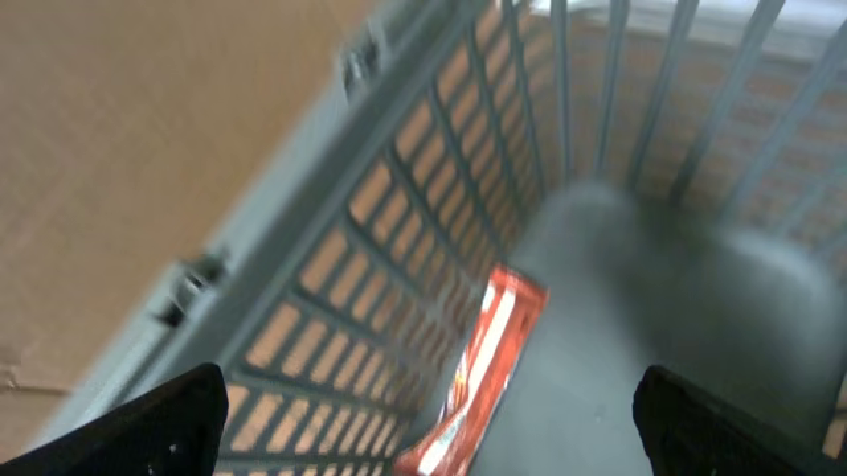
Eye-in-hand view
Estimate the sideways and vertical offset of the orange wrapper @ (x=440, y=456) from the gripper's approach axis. You'd move 0.009 m right and 0.198 m down.
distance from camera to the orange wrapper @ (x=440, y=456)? It's 0.301 m away.
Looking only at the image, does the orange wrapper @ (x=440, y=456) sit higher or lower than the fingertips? The orange wrapper @ (x=440, y=456) is lower in the image.
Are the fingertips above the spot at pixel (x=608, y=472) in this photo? Yes.
